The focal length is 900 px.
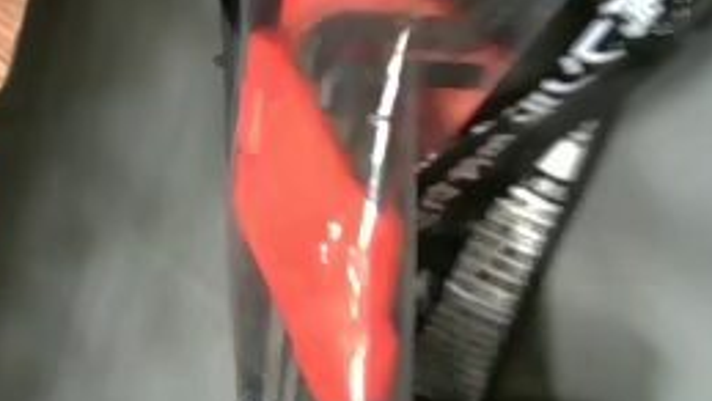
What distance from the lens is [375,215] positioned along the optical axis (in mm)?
109

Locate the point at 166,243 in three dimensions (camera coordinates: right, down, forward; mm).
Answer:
(-34, 8, 165)

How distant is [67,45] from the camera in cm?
15.1

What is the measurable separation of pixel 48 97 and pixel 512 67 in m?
0.087

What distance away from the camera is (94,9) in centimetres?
15.0

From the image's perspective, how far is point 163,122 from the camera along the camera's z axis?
0.157 m

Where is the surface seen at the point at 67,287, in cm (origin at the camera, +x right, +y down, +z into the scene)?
(-5.6, 1.7, 17.7)

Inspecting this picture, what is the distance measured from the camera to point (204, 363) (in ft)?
0.557

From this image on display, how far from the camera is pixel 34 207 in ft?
0.549

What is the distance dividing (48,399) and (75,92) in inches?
2.75

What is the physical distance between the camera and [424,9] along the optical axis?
10.1cm

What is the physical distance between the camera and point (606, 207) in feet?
0.406

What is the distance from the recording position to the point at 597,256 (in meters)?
0.127

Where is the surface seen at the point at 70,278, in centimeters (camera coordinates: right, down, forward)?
(-5.5, 1.5, 17.6)

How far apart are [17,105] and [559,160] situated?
91 mm
